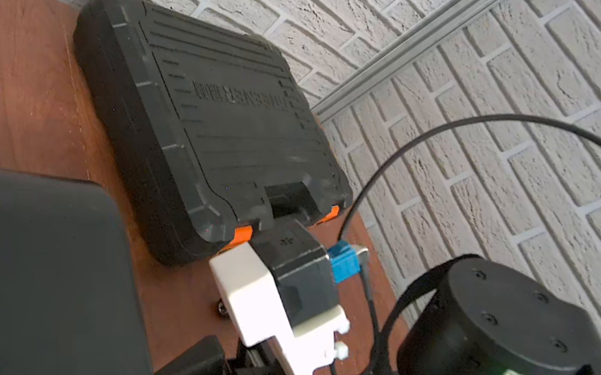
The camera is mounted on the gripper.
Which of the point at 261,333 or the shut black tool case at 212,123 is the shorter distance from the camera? the point at 261,333
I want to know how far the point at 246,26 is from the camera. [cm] 67.5 centimetres
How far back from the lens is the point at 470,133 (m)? 0.838 metres
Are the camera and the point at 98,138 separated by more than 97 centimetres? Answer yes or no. no
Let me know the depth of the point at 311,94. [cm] 92.0 centimetres
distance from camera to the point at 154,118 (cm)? 38.4 centimetres
